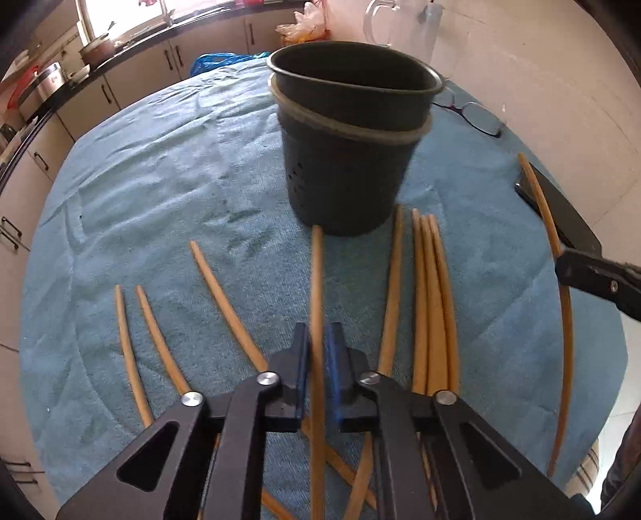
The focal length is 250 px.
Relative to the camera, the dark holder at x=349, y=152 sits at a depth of 9.4 cm.
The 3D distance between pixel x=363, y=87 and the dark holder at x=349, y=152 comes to 3.1 cm.
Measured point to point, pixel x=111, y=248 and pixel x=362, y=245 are 19.7 cm apart.
